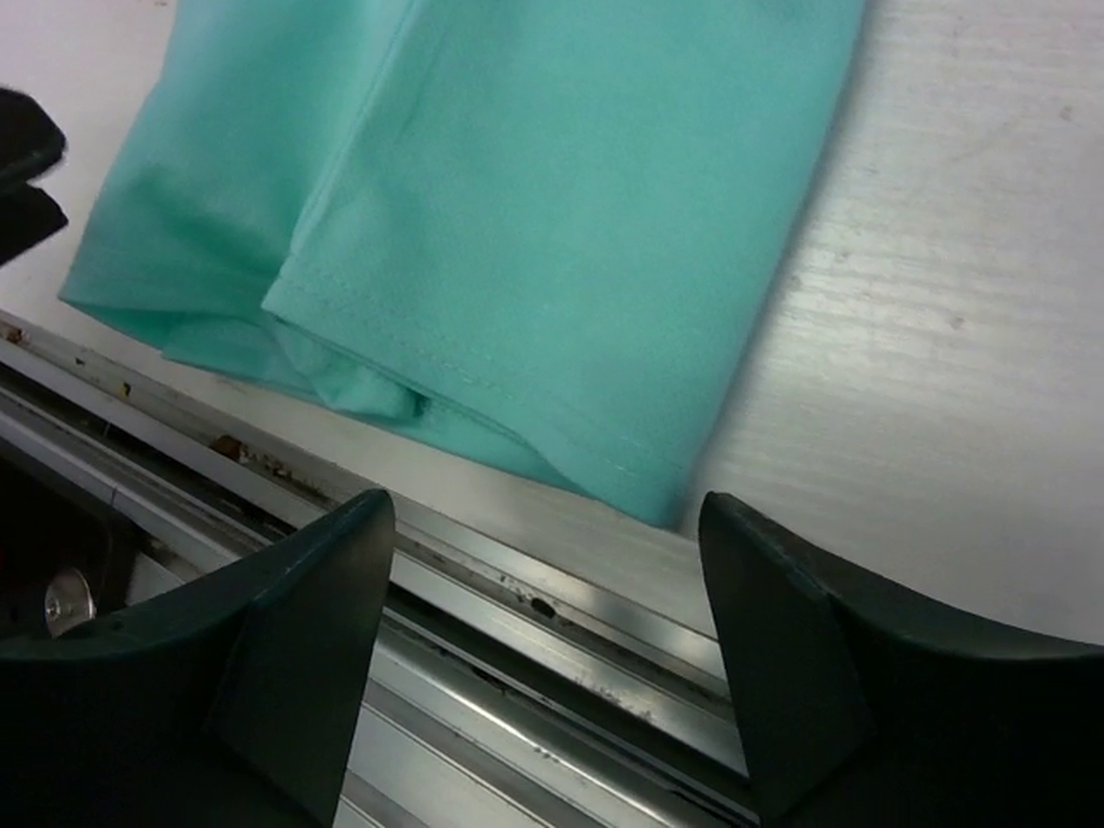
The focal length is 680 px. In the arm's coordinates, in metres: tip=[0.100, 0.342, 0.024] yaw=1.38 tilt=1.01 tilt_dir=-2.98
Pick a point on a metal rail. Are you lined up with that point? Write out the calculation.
Metal rail: pixel (520, 640)
Where the gripper would land if lowered straight down: (562, 493)
Gap right in the picture ≈ -0.018 m
Gap up in the picture ≈ -0.039 m
Picture right, in the arm's axes = (cos(yaw), sin(yaw)) = (cos(1.38), sin(1.38)) = (0.190, 0.982)
Picture up, in the arm's axes = (-sin(yaw), cos(yaw)) = (-0.982, 0.190)
Move = gap right × picture right + gap up × picture up = -0.018 × (0.190, 0.982) + (-0.039) × (-0.982, 0.190) = (0.035, -0.025) m
Target = tip + move = (0.100, 0.342) + (0.035, -0.025) = (0.135, 0.317) m
Length of the move = √(0.035² + (-0.025)²) = 0.043 m
Lined up (within 0.02 m)? 0.043 ≥ 0.02, so no
